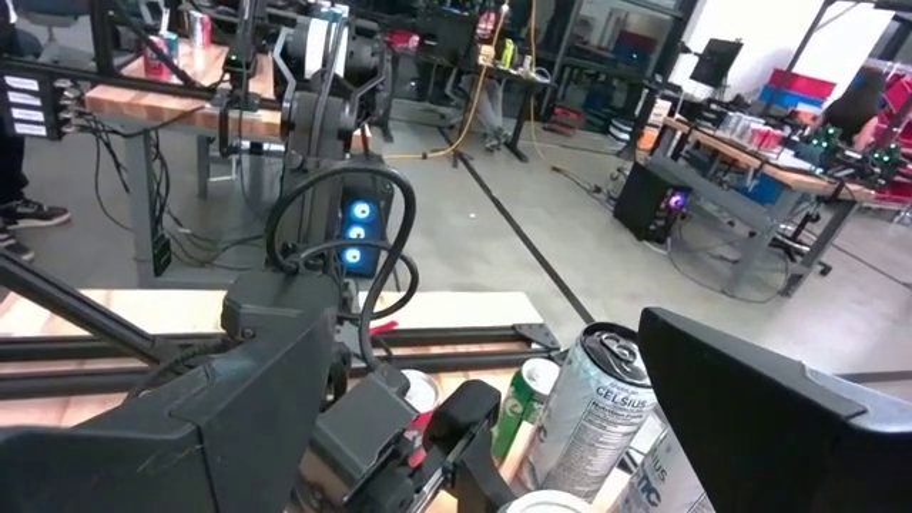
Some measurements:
depth of the green Sprite can at (536, 375) about 19.7 in
How much should the claw move across and up or down to aim at the green Sprite can at (536, 375)? right by 3.1 in, then down by 9.7 in
